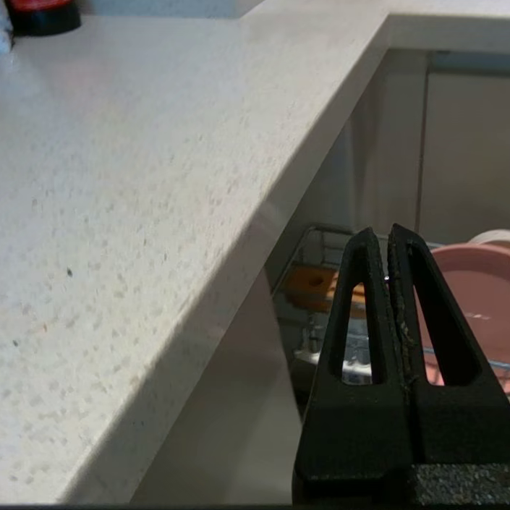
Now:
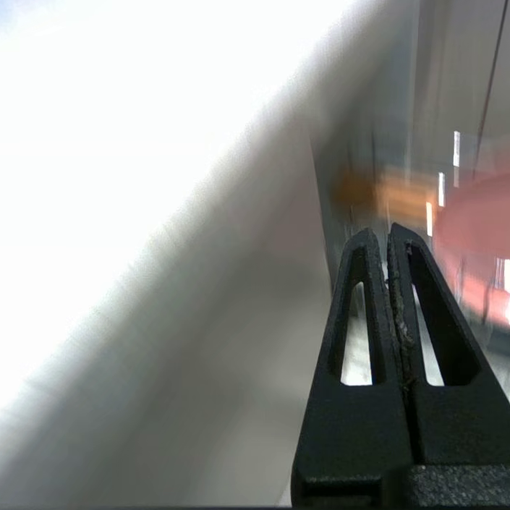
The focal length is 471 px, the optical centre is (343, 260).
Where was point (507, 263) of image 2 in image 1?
hidden
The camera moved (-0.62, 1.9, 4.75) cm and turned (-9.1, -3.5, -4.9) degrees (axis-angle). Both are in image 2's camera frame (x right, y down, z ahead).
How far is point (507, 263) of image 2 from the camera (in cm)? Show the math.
Match in image 1: hidden, so can't triangulate
Depth ~ 46.8 cm
